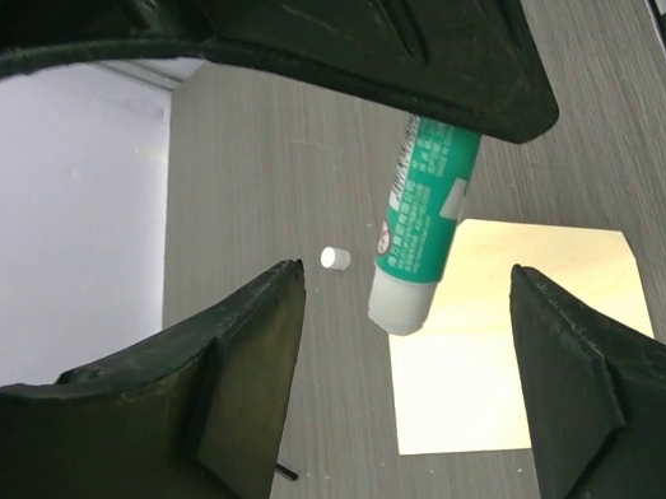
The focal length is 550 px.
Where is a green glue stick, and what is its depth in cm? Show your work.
Pixel: (439, 152)
Endpoints: (384, 219), (452, 237)
Size in the image = √((452 - 384)² + (237 - 219)²) = 70 px
True size ≈ 1.8 cm
Depth = focal length × true size / size in the image = 550 × 1.8 / 70 = 14.1 cm
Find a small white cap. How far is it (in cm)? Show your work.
Pixel: (401, 298)
Endpoints: (370, 296), (427, 313)
Size in the image = √((427 - 370)² + (313 - 296)²) = 59 px
True size ≈ 1.6 cm
Depth = focal length × true size / size in the image = 550 × 1.6 / 59 = 14.9 cm
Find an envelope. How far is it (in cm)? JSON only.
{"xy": [457, 400], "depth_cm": 41.7}
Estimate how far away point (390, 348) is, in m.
0.475
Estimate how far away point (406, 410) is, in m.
0.447
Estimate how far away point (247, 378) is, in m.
0.098
